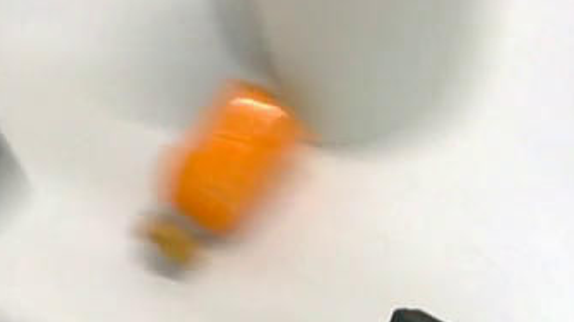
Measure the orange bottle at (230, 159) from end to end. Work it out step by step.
Actual size ≈ 11.3 cm
Edges: (157, 247), (279, 103)
Apparent size = √((279 - 157)² + (247 - 103)²) = 189 px
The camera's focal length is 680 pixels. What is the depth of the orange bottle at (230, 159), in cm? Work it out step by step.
Distance = focal length · actual size / apparent size = 680 · 11.3 / 189 = 40.7 cm
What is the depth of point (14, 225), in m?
0.49
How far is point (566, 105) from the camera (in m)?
0.43
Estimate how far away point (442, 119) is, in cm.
44.8
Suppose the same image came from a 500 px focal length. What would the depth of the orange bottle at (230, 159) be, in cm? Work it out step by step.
Distance = focal length · actual size / apparent size = 500 · 11.3 / 189 = 29.9 cm
